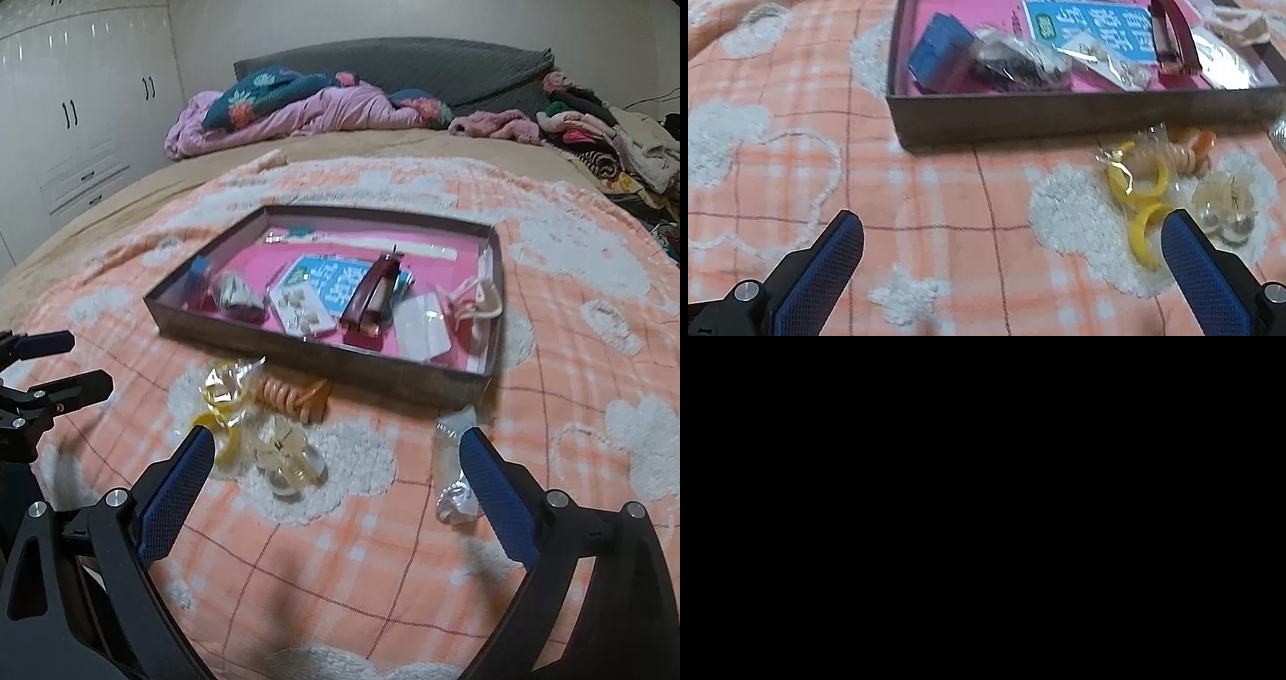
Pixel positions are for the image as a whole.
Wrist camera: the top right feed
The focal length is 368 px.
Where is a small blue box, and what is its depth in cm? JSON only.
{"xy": [940, 48], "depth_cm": 21.6}
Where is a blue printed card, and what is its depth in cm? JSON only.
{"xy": [1088, 22], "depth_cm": 30.3}
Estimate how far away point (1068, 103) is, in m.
0.199
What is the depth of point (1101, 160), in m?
0.217
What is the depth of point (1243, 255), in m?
0.181
